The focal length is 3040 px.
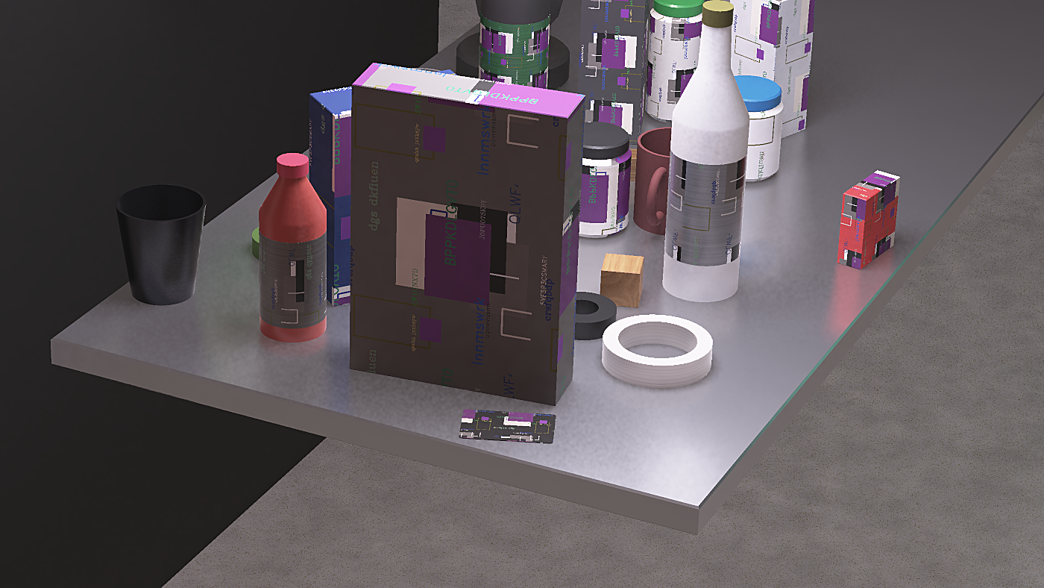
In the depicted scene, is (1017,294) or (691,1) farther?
(1017,294)

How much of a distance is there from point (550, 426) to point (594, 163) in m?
0.413

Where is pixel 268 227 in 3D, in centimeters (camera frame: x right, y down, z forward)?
(-24.1, -6.3, 287.9)

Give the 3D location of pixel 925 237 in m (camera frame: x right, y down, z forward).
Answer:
(0.422, -0.059, 3.185)

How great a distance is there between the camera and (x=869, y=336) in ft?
15.046

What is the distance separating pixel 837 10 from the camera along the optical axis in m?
3.758

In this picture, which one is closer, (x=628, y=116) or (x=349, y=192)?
(x=349, y=192)

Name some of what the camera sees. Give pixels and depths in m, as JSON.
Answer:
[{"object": "bottle", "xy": [707, 171], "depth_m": 2.966}, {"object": "jar", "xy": [605, 180], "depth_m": 3.120}]

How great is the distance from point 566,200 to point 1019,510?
1.582 m

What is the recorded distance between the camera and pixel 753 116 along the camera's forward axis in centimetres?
325.3

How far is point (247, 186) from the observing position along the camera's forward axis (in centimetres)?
387.0

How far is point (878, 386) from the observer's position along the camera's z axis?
4444mm

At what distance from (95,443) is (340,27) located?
0.698 m

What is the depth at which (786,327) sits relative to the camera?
2986 millimetres

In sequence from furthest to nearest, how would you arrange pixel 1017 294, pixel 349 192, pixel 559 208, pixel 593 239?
1. pixel 1017 294
2. pixel 593 239
3. pixel 349 192
4. pixel 559 208

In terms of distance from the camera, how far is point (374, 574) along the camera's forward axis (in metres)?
3.938

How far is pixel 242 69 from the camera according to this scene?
378.8 centimetres

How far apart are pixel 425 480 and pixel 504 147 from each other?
58.53 inches
